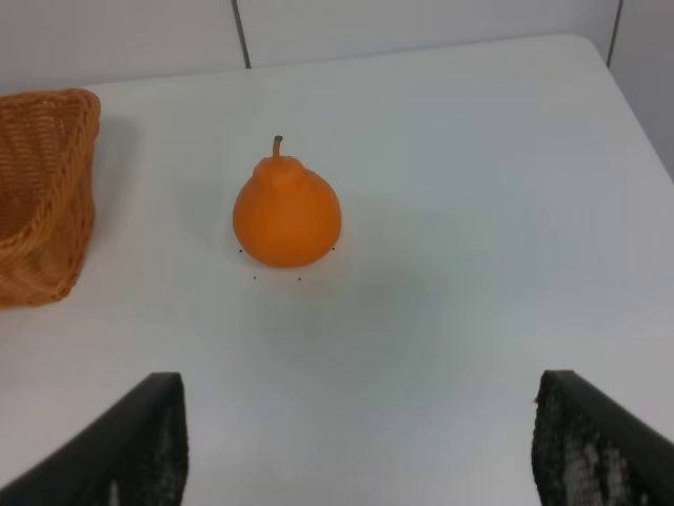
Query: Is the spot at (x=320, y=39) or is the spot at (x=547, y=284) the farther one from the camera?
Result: The spot at (x=320, y=39)
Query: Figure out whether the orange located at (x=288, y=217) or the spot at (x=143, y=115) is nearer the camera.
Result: The orange located at (x=288, y=217)
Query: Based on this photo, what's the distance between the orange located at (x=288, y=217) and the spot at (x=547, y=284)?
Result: ~19.3cm
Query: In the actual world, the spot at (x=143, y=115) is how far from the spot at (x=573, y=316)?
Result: ~46.2cm
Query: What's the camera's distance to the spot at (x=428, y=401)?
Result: ~40.9cm
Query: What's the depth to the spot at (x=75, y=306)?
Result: ~49.6cm
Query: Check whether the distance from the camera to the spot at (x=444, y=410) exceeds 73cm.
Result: No
